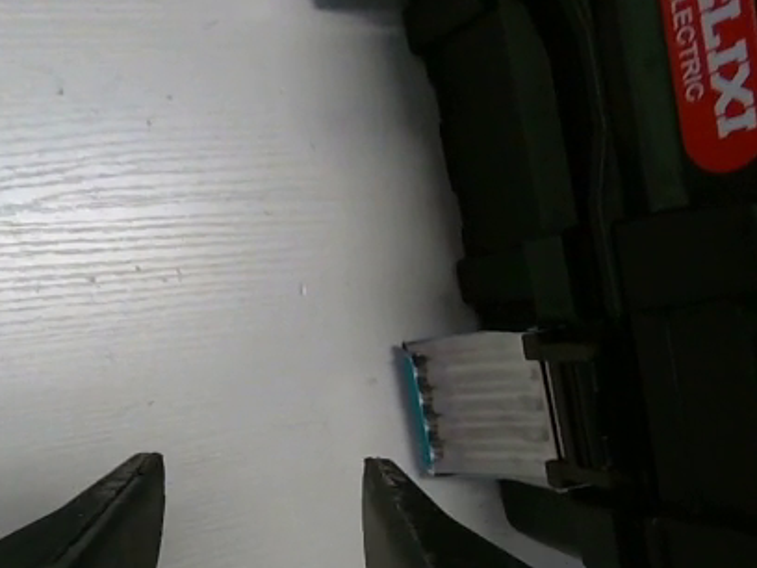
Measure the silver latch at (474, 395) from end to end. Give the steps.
Physical size ≈ 6.2 cm
Endpoints: (465, 335), (487, 476)
Apparent size = sqrt((487 - 465)^2 + (476 - 335)^2) = 143 px
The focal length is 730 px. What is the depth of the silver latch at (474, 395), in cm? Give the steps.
Distance = focal length * physical size / apparent size = 730 * 6.2 / 143 = 31.7 cm
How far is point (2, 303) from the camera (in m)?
0.28
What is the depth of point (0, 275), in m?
0.28
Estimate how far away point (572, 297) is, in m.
0.25
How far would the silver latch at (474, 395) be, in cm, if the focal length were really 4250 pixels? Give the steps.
Distance = focal length * physical size / apparent size = 4250 * 6.2 / 143 = 184.3 cm
